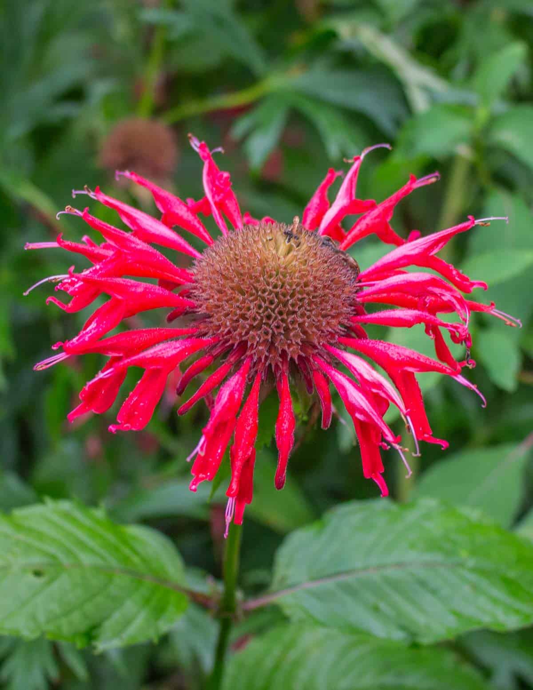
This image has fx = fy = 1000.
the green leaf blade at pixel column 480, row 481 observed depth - 198 millimeters
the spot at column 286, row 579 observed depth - 161 millimeters
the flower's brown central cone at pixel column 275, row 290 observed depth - 148 millimeters
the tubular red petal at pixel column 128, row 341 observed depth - 141 millimeters
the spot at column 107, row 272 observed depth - 142 millimeters
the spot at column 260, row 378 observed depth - 142 millimeters
